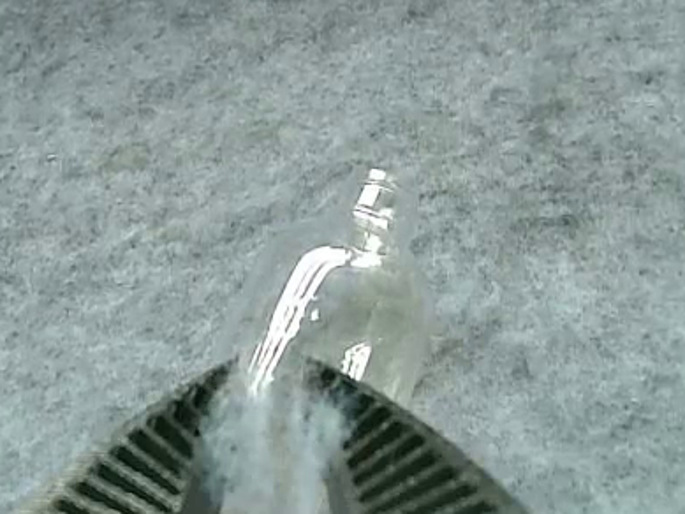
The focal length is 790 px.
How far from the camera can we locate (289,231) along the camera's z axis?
0.692 feet

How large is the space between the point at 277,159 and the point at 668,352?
0.362 feet

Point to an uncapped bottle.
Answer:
[335, 296]

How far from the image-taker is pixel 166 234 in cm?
21.4

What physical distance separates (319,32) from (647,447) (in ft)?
0.491

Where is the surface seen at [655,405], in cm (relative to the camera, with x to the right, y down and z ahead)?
(6.8, 3.2, 18.0)

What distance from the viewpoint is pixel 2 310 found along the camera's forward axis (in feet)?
0.679

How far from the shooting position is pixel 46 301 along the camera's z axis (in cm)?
20.7

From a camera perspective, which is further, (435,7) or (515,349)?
(435,7)

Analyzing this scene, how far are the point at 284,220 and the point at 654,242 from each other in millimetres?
92

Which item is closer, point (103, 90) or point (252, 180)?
point (252, 180)

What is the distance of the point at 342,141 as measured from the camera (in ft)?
0.736

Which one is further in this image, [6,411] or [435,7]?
[435,7]

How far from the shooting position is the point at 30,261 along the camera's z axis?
0.214m

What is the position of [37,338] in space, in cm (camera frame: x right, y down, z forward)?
(-7.9, 2.1, 20.2)

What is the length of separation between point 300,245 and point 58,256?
0.067m

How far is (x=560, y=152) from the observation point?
0.215 meters

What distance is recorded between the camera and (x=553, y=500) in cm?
17.1
